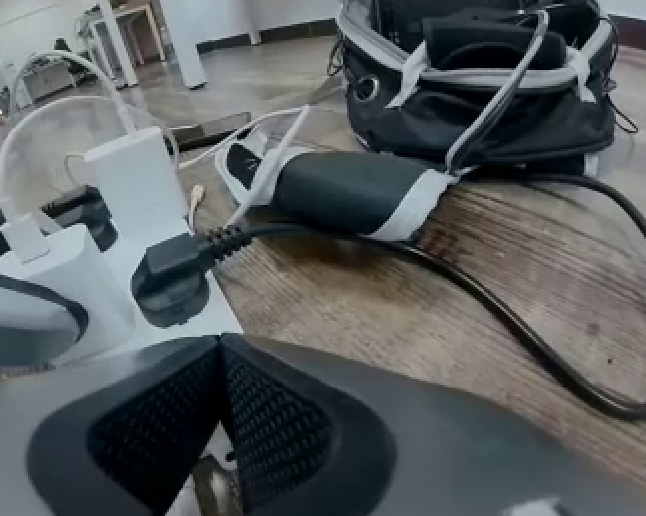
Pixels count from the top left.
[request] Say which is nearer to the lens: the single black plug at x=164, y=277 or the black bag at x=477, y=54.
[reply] the single black plug
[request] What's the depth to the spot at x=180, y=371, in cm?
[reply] 8.4 centimetres
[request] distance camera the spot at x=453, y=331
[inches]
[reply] 6.0 inches
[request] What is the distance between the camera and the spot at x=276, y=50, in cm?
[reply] 113.6 centimetres
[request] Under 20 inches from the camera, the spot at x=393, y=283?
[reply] yes
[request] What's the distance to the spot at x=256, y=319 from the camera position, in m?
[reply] 0.164 metres
